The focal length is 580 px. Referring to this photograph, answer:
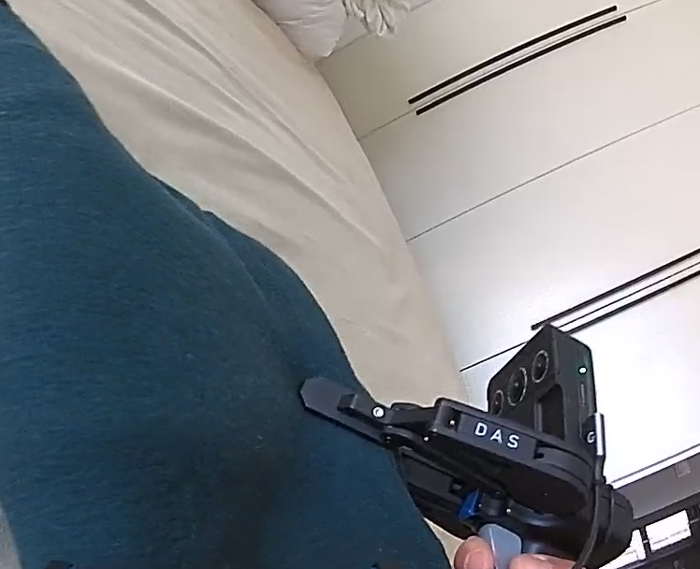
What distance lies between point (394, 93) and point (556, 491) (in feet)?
6.954

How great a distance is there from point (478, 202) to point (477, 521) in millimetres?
1738

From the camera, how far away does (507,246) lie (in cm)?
183.2

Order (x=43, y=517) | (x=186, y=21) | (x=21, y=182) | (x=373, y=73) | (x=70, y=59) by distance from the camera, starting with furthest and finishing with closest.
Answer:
1. (x=373, y=73)
2. (x=186, y=21)
3. (x=70, y=59)
4. (x=21, y=182)
5. (x=43, y=517)

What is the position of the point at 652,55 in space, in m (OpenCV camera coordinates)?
(1.146, -0.898, 1.805)

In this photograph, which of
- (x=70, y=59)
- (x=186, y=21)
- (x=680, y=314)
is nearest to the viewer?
(x=70, y=59)

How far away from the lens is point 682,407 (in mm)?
1468

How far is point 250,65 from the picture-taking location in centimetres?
78.1

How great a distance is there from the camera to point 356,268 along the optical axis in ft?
2.276

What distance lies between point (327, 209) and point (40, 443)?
61.2cm

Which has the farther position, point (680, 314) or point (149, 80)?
point (680, 314)

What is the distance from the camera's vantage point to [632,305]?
1.616 meters

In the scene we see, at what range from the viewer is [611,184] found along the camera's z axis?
5.728ft

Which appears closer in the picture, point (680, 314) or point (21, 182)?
point (21, 182)

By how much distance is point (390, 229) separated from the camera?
1108 mm

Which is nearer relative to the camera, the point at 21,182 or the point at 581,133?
the point at 21,182

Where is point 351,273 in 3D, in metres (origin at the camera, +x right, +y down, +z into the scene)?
(0.002, -0.012, 0.660)

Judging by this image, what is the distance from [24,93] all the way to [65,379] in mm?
120

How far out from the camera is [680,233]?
160.7 centimetres

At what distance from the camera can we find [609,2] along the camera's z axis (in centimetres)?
193.3

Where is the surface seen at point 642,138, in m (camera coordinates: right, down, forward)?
(1.007, -0.540, 1.745)

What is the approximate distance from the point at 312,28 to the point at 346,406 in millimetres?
1204

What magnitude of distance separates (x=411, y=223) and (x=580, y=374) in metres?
1.736
